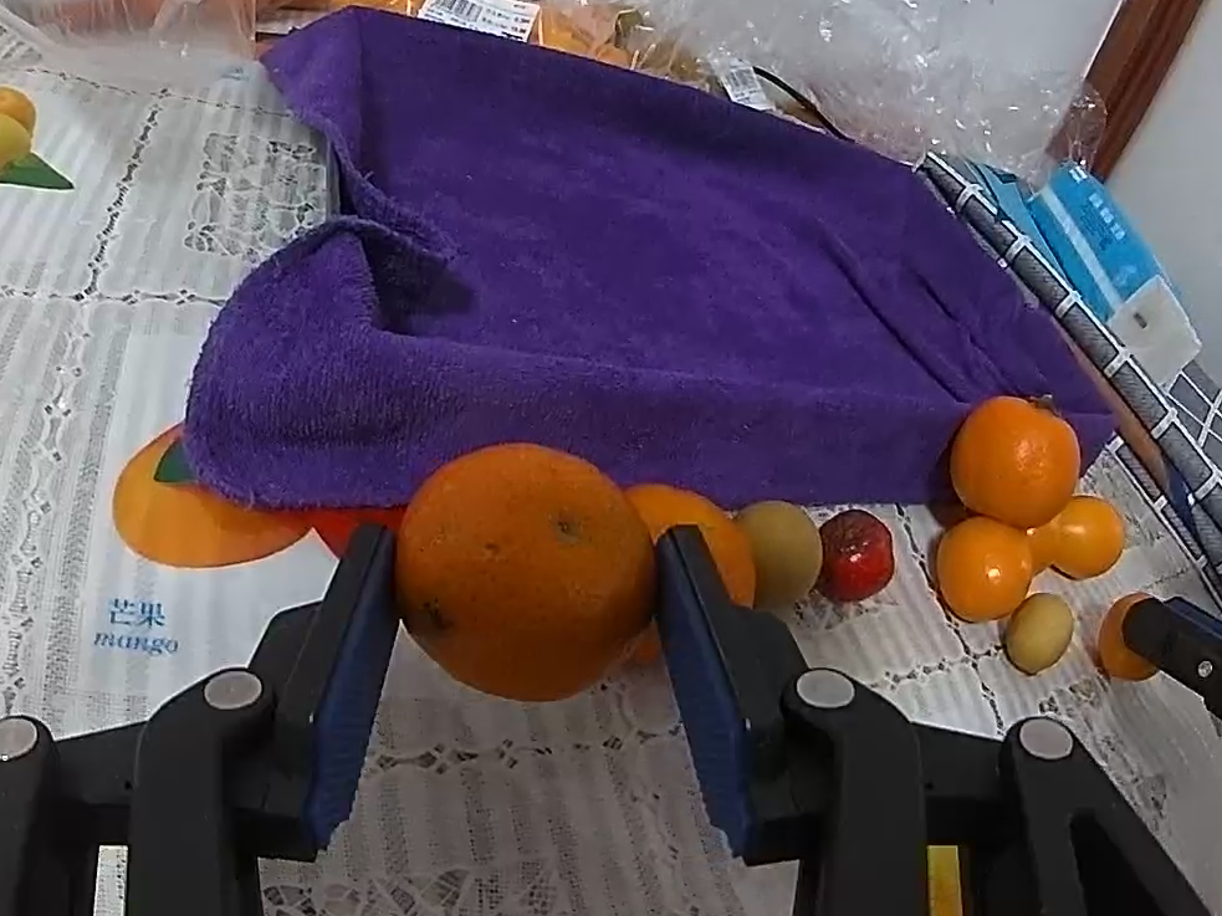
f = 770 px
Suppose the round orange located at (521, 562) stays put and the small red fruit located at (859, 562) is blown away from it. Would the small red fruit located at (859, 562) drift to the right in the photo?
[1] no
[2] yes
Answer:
2
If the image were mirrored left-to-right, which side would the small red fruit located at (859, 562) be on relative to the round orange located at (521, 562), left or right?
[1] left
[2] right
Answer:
1
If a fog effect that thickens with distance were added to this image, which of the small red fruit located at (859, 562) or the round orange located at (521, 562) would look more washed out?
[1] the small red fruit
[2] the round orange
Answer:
1
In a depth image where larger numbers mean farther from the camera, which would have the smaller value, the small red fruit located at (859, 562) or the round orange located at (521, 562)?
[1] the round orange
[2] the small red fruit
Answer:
1
